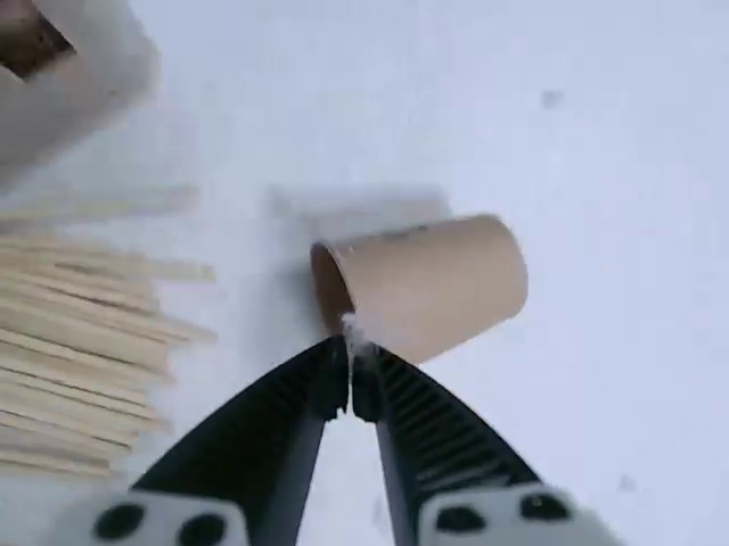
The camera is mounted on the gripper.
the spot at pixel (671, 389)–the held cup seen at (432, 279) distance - 205 mm
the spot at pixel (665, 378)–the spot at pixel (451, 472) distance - 282 mm
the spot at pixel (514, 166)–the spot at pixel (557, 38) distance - 71 mm
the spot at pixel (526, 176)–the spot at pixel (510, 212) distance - 21 mm
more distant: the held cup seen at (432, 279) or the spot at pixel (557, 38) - the spot at pixel (557, 38)
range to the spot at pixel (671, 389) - 316 mm
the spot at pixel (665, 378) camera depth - 315 mm
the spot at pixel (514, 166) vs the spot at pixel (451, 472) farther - the spot at pixel (514, 166)
